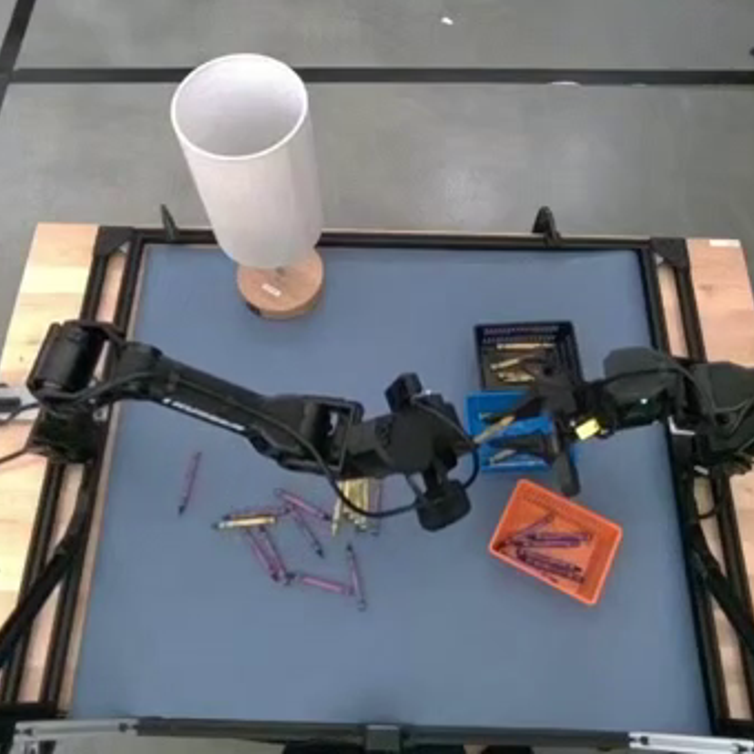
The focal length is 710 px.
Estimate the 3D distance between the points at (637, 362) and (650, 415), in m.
0.09
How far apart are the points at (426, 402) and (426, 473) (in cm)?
9.5
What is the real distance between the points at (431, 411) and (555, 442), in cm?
16.2
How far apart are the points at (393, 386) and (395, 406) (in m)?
0.03
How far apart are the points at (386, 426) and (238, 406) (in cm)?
15.3
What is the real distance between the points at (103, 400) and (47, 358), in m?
0.07
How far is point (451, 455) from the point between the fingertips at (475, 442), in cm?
7.5
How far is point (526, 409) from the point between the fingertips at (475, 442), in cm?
8.0
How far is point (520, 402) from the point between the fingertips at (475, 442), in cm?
8.1
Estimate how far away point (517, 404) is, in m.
0.86
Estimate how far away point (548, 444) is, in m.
0.83
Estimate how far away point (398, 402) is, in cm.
87.2
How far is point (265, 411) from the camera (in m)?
0.73
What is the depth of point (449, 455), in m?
0.84
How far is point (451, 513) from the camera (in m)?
0.79
